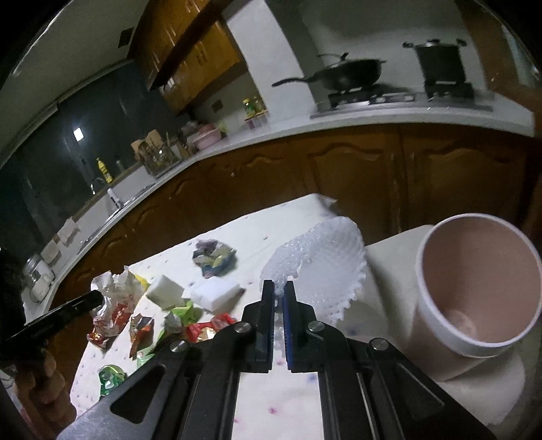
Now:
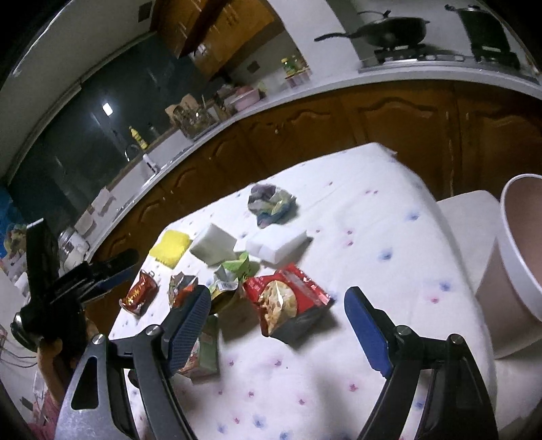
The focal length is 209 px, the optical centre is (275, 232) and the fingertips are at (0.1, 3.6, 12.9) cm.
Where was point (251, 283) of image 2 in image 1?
[191, 328]
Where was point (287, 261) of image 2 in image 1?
[224, 308]
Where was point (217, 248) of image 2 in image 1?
[168, 296]
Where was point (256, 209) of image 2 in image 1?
[200, 262]
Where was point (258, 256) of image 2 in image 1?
[200, 305]
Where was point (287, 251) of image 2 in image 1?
[223, 301]
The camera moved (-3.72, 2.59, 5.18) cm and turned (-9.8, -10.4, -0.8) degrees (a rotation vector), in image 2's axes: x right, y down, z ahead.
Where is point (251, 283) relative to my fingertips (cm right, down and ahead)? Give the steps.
Same point in image 1: (191, 328)
Lens distortion: too large to triangulate
Estimated depth ≈ 20.2 cm
Right of the camera = (x - centre x) * depth / focal length = (251 - 275) * 20.2 / 209 = -2.3 cm
Down from the camera = (y - centre y) * depth / focal length = (283 - 232) * 20.2 / 209 = 4.9 cm
From the fingertips = (right, down, depth) - fingertips = (-2.3, 4.9, 20.2) - (0.1, 3.6, 12.9) = (-2.4, 1.3, 7.3) cm
Is that point where the fingertips would close? no
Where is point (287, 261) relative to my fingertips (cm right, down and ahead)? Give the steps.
Same point in image 1: (224, 308)
Lens distortion: too large to triangulate
Estimated depth ≈ 26.3 cm
Right of the camera ≈ 1.5 cm
Down from the camera ≈ 3.8 cm
From the fingertips = (right, down, depth) - fingertips = (1.5, 3.8, 26.3) - (0.1, 3.6, 12.9) = (1.4, 0.2, 13.4) cm
Is that point where the fingertips would close? no
